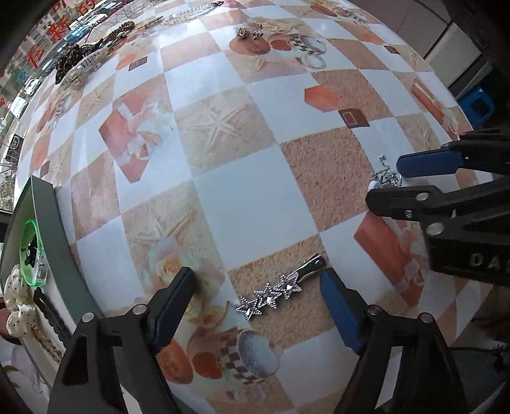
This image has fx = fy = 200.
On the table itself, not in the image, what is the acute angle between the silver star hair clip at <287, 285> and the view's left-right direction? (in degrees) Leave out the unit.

32

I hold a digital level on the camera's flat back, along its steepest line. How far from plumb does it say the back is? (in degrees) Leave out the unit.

79

